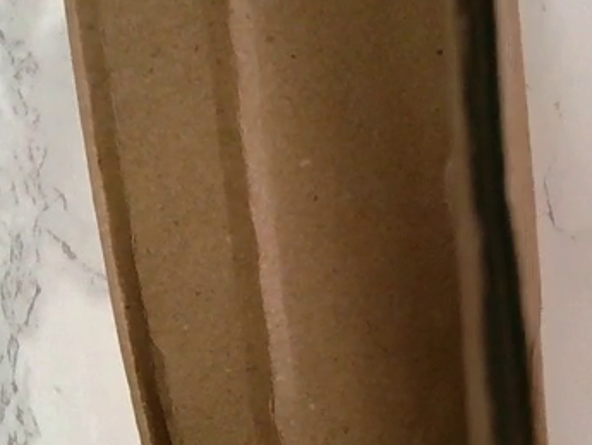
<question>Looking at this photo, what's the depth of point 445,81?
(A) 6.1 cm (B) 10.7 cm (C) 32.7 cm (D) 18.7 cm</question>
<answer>(A) 6.1 cm</answer>
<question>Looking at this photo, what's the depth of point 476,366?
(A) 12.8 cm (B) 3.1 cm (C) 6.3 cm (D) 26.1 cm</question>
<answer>(C) 6.3 cm</answer>
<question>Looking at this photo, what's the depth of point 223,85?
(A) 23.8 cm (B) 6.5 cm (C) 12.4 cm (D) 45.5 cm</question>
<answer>(B) 6.5 cm</answer>
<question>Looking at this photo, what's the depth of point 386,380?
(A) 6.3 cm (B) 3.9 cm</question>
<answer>(A) 6.3 cm</answer>
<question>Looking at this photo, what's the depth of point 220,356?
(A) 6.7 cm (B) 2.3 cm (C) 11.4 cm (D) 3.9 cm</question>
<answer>(A) 6.7 cm</answer>
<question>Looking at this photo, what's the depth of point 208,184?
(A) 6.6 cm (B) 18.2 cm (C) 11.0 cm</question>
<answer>(A) 6.6 cm</answer>
